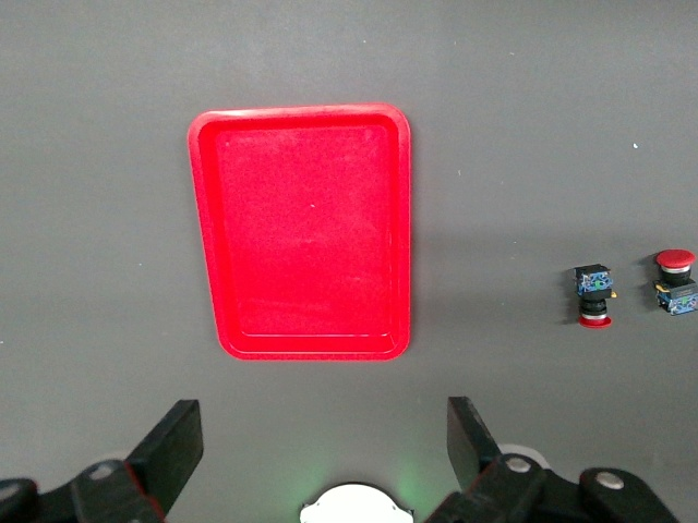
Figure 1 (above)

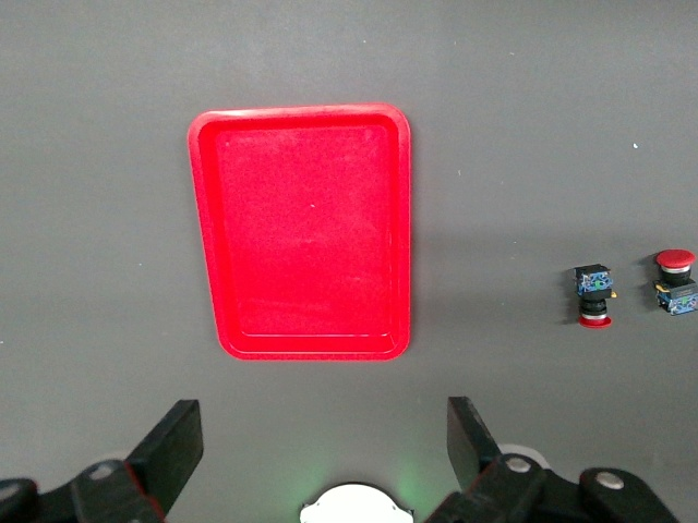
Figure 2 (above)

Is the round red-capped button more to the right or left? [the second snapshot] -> right
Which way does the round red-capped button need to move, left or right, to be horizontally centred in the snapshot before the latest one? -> left
